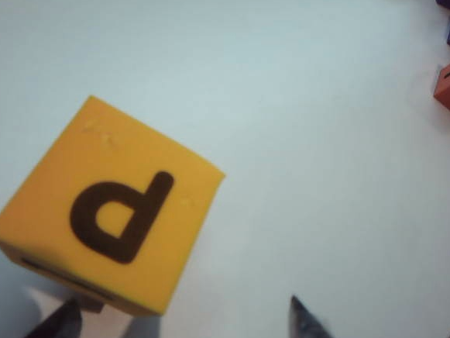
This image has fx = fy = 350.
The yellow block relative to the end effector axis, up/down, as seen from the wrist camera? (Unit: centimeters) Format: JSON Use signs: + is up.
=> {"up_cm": 1.9}
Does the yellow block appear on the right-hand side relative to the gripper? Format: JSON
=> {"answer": false}
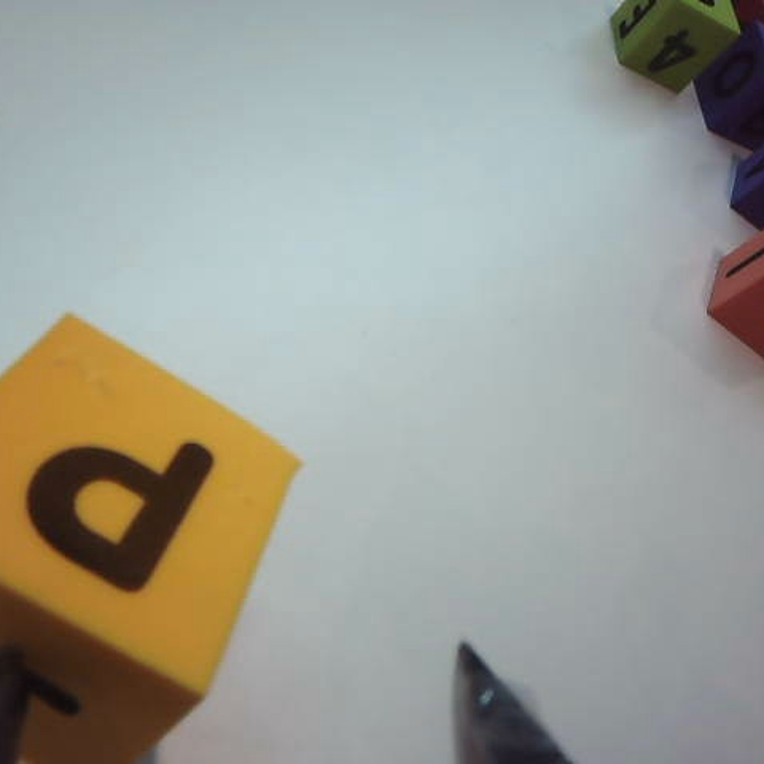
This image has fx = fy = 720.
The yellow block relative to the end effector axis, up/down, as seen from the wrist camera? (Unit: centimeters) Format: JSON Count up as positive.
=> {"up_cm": 0.8}
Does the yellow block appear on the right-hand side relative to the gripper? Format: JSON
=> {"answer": false}
